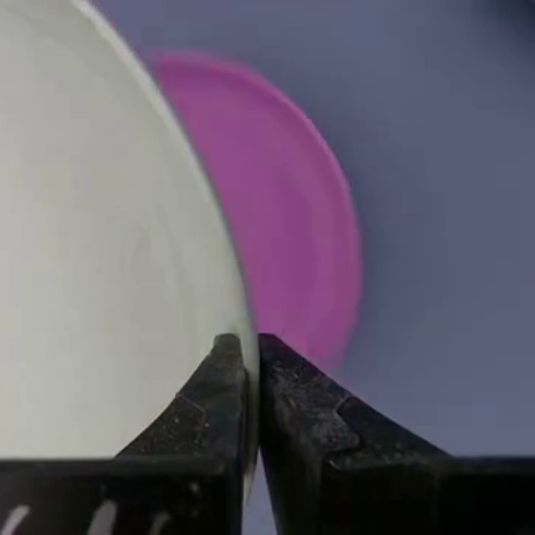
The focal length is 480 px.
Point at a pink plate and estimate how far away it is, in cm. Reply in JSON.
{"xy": [275, 171], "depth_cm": 24.8}
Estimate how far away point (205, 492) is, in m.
0.035
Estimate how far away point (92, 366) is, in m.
0.136
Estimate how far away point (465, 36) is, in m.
0.215
